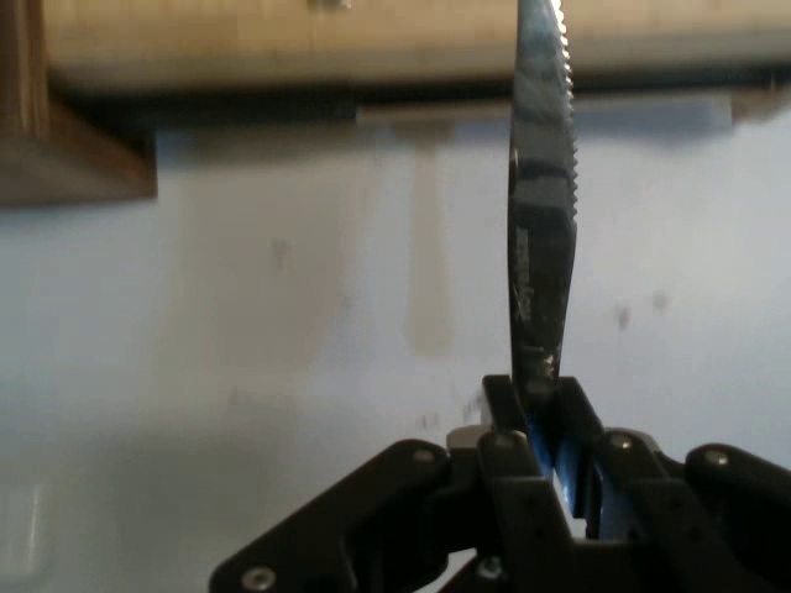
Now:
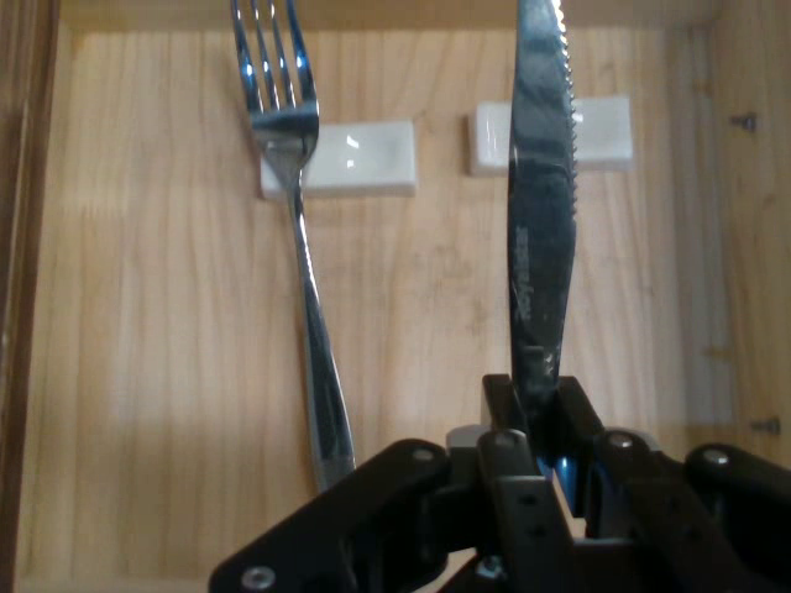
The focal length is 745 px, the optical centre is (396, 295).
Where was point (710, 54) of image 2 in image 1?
out of view
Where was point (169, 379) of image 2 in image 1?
out of view
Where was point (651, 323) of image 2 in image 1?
out of view
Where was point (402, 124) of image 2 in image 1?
out of view
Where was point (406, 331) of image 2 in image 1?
out of view
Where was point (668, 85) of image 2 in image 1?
out of view
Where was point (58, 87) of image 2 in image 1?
out of view
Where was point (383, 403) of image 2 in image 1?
out of view
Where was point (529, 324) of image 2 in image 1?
moved
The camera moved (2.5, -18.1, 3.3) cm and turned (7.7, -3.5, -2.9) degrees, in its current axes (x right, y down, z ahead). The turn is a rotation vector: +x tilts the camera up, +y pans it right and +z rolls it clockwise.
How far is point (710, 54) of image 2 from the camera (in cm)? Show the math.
Match in image 1: out of view, so can't triangulate
Depth ≈ 38.2 cm
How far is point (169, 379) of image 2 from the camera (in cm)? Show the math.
Match in image 1: out of view, so can't triangulate
Depth ≈ 36.1 cm
